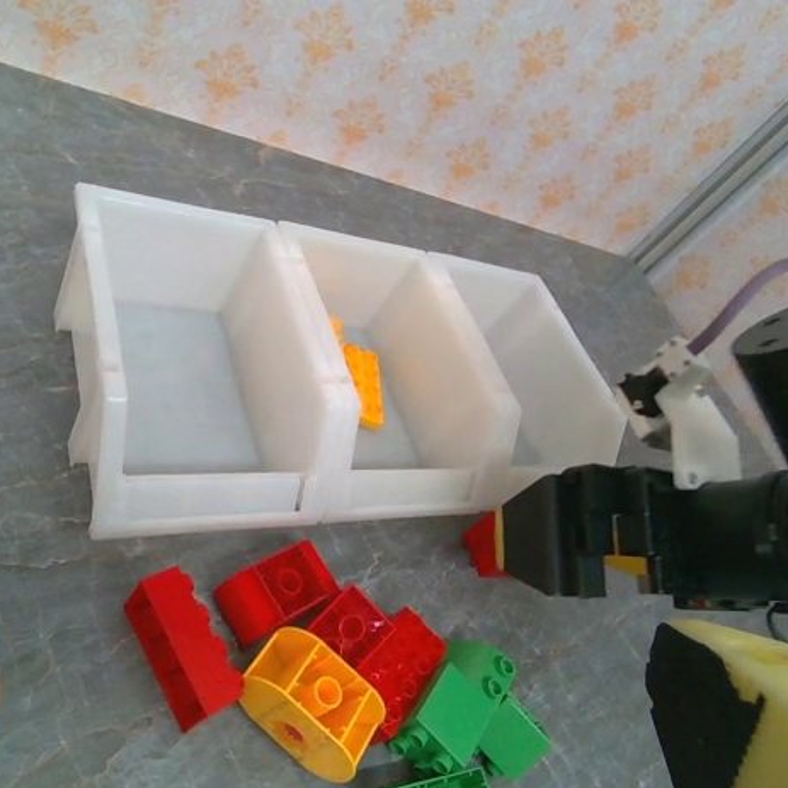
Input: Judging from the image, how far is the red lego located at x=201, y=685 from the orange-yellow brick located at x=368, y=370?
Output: The distance is about 0.257 metres.
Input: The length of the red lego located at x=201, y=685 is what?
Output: That's around 0.063 metres.
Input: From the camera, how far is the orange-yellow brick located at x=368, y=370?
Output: I'd say 0.472 metres.
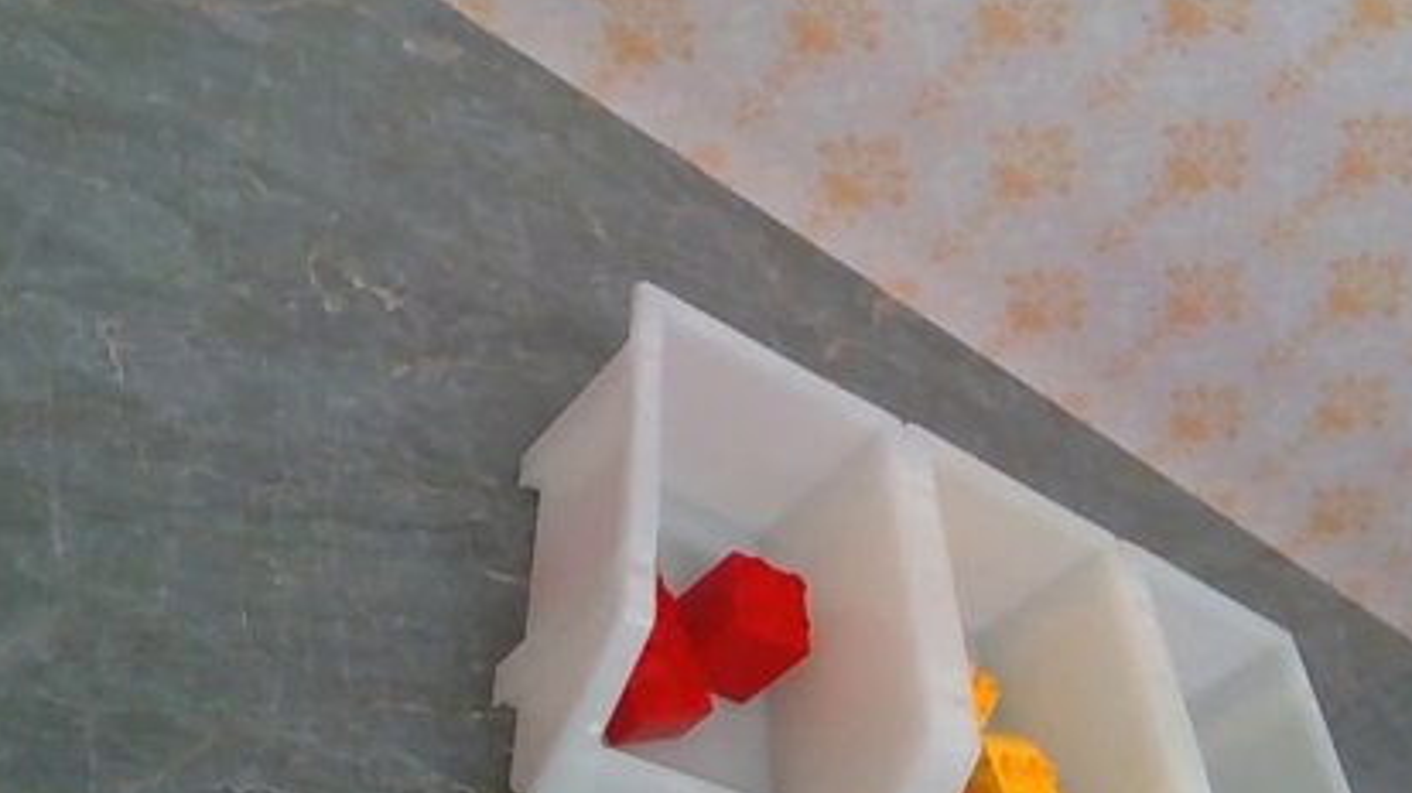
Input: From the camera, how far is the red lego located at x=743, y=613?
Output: I'd say 0.449 metres.
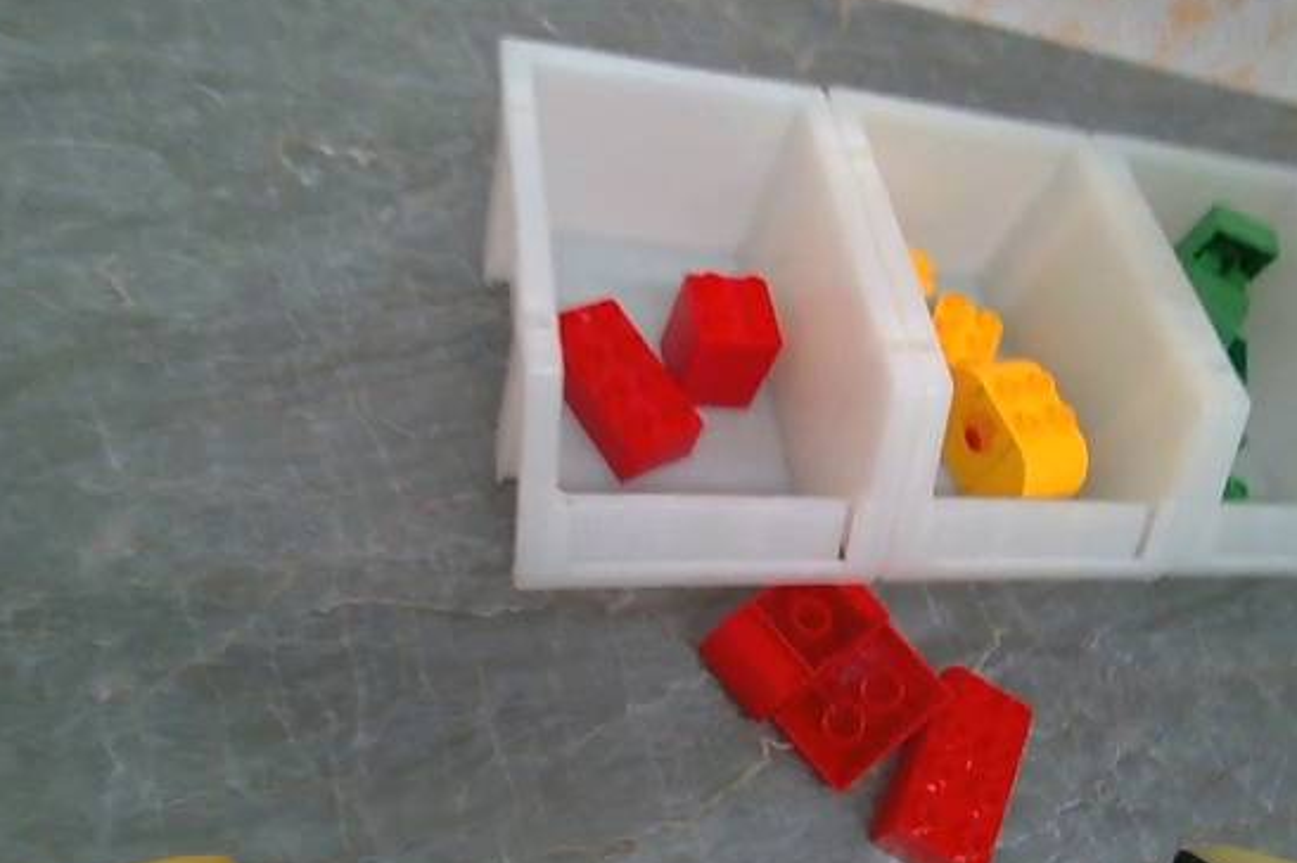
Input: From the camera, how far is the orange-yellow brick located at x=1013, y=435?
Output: I'd say 0.343 metres.
